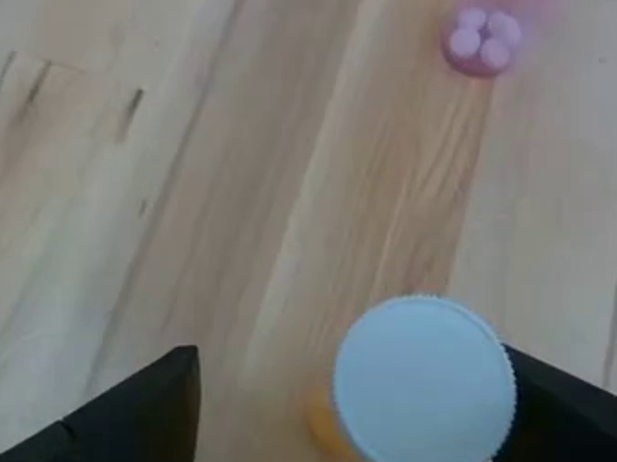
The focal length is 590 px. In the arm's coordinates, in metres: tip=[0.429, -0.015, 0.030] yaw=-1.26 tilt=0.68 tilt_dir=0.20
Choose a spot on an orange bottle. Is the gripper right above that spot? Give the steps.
Orange bottle: at (420, 389)
Where the gripper would land: (337, 371)
Offset right in the image: about 0.006 m
Offset up in the image: about -0.007 m
Image right, in the arm's axes = (cos(yaw), sin(yaw)) = (cos(-1.26), sin(-1.26)) = (0.306, -0.952)
Image up, in the arm's axes = (-sin(yaw), cos(yaw)) = (0.952, 0.306)
Move = offset right * image right + offset up * image up = 0.006 * (0.306, -0.952) + (-0.007) * (0.952, 0.306) = (-0.005, -0.008) m
Goal = tip + move = (0.429, -0.015) + (-0.005, -0.008) = (0.424, -0.023) m
Length of the move = sqrt((-0.005)^2 + (-0.008)^2) = 0.009 m
Lined up (within 0.02 m)? 0.009 < 0.02, so yes
